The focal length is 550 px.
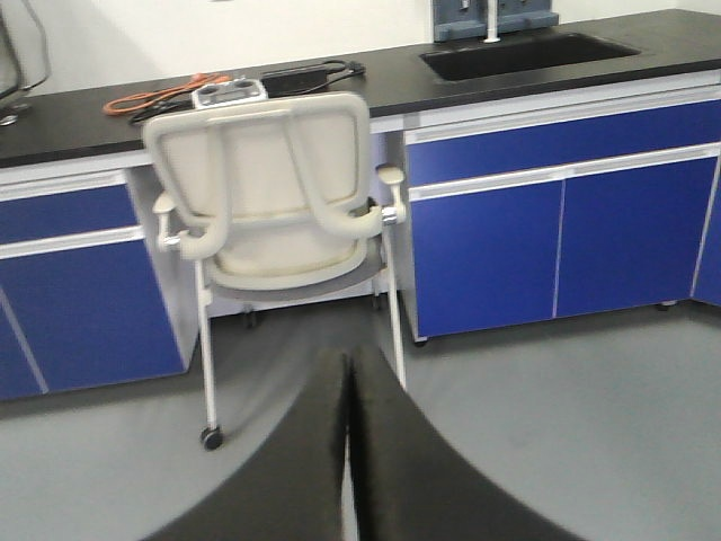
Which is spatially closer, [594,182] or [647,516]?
[647,516]

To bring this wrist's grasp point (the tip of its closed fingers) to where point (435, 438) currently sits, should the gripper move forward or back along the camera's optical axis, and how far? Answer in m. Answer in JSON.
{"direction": "back", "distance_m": 0.040}

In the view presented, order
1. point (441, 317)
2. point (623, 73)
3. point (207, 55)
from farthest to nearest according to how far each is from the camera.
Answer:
point (207, 55), point (441, 317), point (623, 73)

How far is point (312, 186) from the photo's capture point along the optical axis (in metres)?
1.111

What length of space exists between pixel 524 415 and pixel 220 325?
40.14 inches

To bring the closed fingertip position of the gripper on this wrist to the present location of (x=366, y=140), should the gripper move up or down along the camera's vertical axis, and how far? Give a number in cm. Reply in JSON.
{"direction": "up", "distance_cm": 23.9}

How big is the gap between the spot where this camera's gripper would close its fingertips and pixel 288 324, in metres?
1.758

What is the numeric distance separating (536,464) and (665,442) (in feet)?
0.934

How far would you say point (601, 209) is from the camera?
1434 millimetres

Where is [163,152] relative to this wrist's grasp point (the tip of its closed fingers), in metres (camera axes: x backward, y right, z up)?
(-0.959, -0.357, 0.212)

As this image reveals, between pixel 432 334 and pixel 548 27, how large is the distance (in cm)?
107.0

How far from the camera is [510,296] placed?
60.81 inches

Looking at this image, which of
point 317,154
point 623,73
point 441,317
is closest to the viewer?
point 317,154

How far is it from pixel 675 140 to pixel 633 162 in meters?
0.107

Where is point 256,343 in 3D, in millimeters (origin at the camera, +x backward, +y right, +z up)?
(-1785, -295, -311)

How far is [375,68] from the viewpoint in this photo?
162.8 centimetres

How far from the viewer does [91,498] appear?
4.322 ft

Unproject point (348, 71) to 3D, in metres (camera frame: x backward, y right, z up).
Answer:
(-1.552, 0.002, 0.489)

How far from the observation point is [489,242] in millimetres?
1456

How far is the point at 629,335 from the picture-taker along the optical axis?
62.09 inches

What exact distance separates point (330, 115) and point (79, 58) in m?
1.179

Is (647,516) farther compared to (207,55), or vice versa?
(207,55)

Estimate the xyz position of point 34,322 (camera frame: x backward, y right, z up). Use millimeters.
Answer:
(-1451, -814, -198)

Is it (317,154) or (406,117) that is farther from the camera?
(406,117)

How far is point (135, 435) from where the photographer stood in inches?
58.32

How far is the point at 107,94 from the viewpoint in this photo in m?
1.706

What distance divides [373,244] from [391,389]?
1251mm
